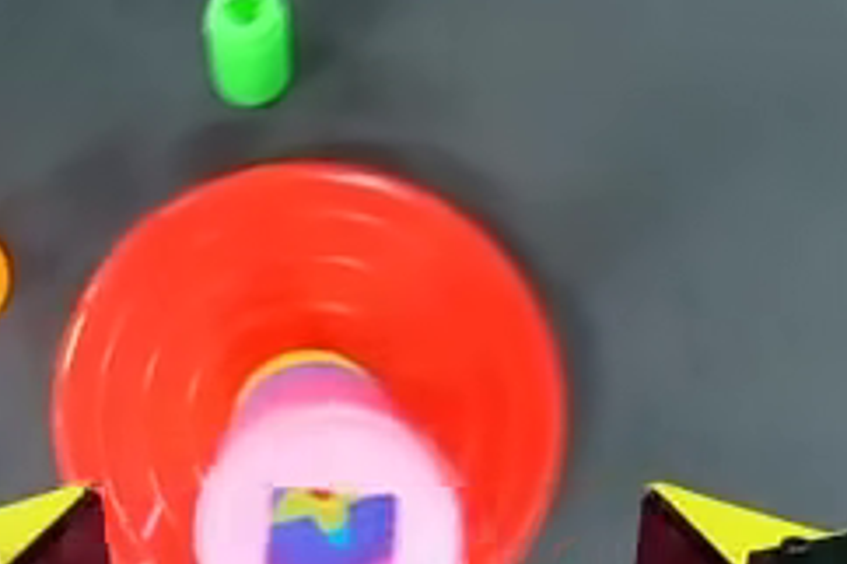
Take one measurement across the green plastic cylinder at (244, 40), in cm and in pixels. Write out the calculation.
Actual size ≈ 2.7 cm
Endpoints: (204, 40), (292, 40)
Size in pixels = 292 − 204 = 88 px
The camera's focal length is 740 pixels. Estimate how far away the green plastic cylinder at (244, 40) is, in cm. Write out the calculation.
Depth = focal length × actual size ÷ size in pixels = 740 × 2.7 ÷ 88 = 22.7 cm
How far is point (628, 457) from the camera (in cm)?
26.0
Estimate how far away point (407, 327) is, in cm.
23.5
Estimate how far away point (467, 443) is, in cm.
23.2
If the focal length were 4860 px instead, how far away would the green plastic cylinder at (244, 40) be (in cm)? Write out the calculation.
Depth = focal length × actual size ÷ size in pixels = 4860 × 2.7 ÷ 88 = 149.1 cm
